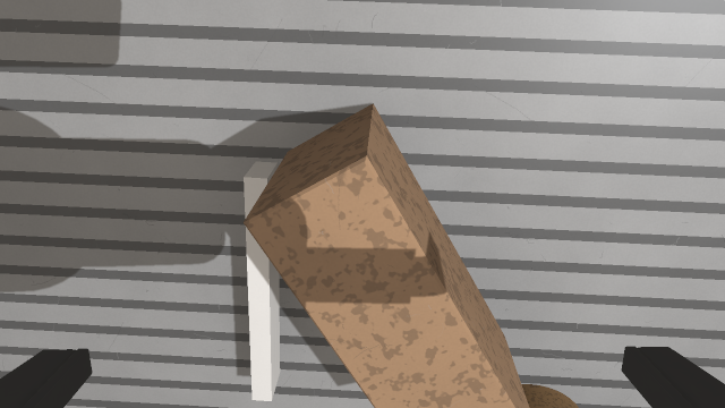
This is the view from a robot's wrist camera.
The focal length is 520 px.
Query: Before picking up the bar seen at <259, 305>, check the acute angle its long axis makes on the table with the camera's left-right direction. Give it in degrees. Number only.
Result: 87
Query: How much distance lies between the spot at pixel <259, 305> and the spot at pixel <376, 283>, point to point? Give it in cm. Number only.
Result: 8
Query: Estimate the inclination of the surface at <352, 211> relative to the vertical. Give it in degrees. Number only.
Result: 90
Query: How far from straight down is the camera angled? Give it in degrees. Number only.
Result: 22
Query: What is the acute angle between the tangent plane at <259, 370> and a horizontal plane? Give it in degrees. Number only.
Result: 0
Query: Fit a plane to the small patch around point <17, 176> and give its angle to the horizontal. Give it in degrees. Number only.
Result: 0
